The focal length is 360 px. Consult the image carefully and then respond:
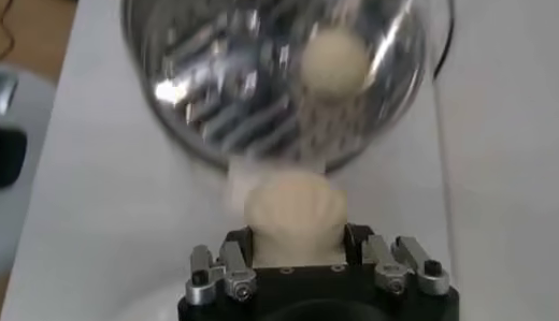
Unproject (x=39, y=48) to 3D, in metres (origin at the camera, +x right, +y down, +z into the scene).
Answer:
(-0.859, -0.399, 1.250)

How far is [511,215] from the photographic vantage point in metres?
0.574

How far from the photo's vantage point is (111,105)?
0.497 m

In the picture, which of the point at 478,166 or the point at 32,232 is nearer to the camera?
the point at 32,232

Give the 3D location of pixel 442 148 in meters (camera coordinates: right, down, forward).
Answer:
(0.268, -0.020, 0.580)

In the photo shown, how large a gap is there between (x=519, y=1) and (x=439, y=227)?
0.486 metres

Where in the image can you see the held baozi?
[295,209]

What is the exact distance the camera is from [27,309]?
416mm

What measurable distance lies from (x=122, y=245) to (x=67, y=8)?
1240mm

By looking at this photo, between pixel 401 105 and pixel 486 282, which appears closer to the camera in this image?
pixel 401 105

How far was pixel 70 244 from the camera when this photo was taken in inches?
17.44

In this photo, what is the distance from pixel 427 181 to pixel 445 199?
3.9 centimetres

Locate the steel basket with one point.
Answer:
(215,78)

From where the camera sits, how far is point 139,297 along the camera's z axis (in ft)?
1.442

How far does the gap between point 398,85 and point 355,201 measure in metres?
0.215

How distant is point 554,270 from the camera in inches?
22.20

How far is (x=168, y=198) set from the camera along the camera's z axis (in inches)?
18.94

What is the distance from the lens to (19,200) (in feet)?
2.944

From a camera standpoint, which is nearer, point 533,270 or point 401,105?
point 401,105
